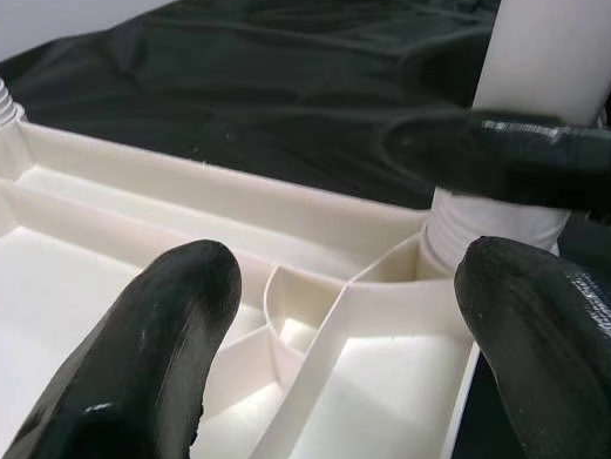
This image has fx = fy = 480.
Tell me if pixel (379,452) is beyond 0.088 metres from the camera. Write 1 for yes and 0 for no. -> 1
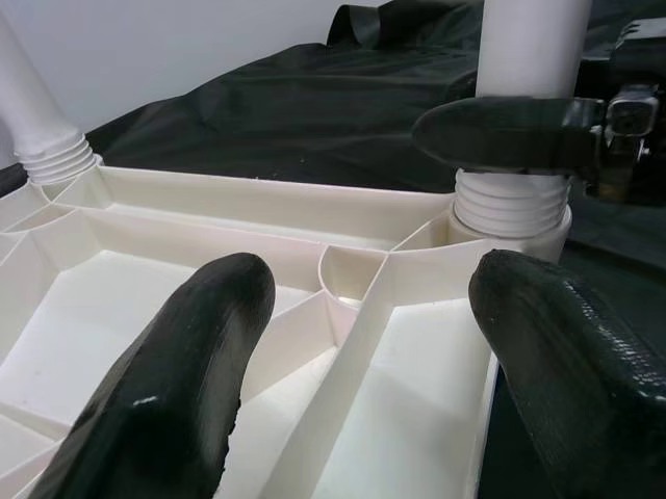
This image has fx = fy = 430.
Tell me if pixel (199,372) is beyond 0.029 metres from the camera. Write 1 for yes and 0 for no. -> 1
